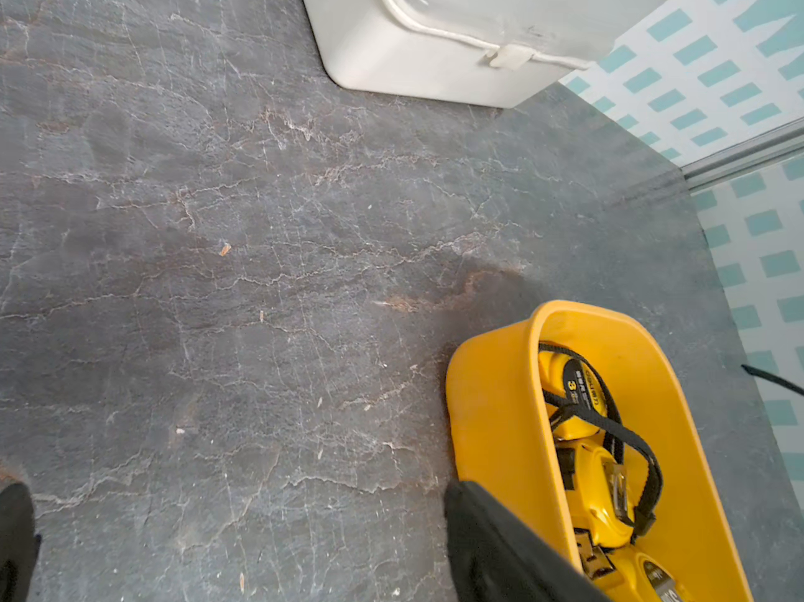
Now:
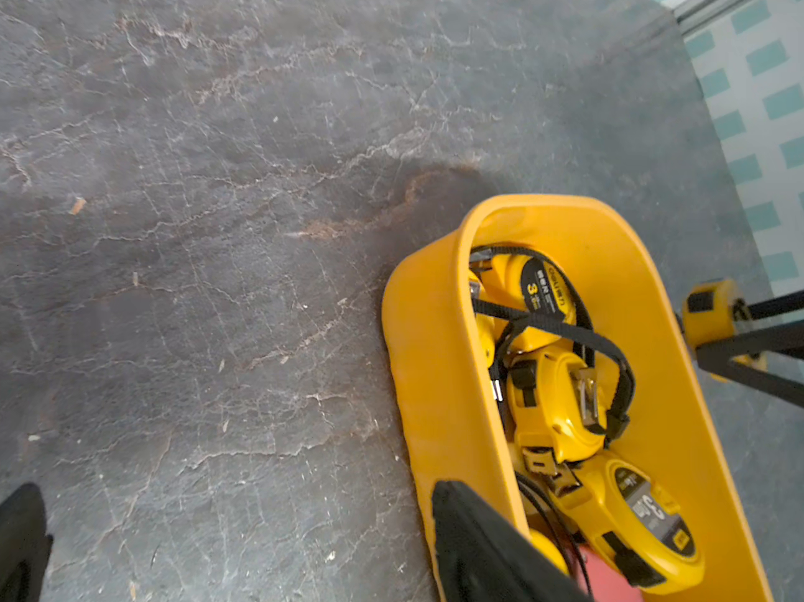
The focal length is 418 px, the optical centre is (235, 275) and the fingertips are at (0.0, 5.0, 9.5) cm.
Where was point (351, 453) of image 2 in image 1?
[416, 501]
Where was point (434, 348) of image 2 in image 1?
[502, 416]
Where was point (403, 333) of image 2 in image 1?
[467, 402]
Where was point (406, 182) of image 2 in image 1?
[466, 276]
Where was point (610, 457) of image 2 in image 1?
[637, 551]
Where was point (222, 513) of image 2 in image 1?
[314, 530]
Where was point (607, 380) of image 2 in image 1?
[635, 478]
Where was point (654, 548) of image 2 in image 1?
out of view
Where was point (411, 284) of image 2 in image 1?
[477, 360]
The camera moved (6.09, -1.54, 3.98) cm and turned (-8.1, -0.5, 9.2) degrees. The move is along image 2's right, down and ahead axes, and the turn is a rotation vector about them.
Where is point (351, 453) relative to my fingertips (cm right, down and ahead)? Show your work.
In image 1: (416, 501)
Lens distortion: small
Corrected for the turn = (416, 501) rotated by (8.1, 0.5, -9.2) degrees = (437, 401)
Shift in x = 437 - 351 = 86 px
Pixels from centre = 437 - 235 = 202 px
Depth = (focal length · move right - pixels from centre · move ahead) / shift = (418 · 6.09 - 202 · 3.98) / 86 = (2545.62 - 803.96) / 86 = 1741.66 / 86 = 20.3 cm
Right of the camera ≈ 5.7 cm
Down from the camera ≈ 8.1 cm
Offset = (right, down, depth) - fingertips = (5.7, 8.1, 20.3) - (0.0, 5.0, 9.5) = (5.7, 3.1, 10.8) cm
Between the fingers? no
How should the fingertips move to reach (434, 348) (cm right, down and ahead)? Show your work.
In image 1: (502, 416)
Lens distortion: small
Corrected for the turn = (502, 416) rotated by (8.1, 0.5, -9.2) degrees = (513, 311)
Shift in x = 513 - 434 = 79 px
Pixels from centre = 513 - 235 = 278 px
Depth = (focal length · move right - pixels from centre · move ahead) / shift = (418 · 6.09 - 278 · 3.98) / 79 = (2545.62 - 1106.44) / 79 = 1439.18 / 79 = 18.2 cm
Right of the camera ≈ 8.7 cm
Down from the camera ≈ 3.0 cm
Offset = (right, down, depth) - fingertips = (8.7, 3.0, 18.2) - (0.0, 5.0, 9.5) = (8.7, -2.0, 8.7) cm
Between the fingers? no
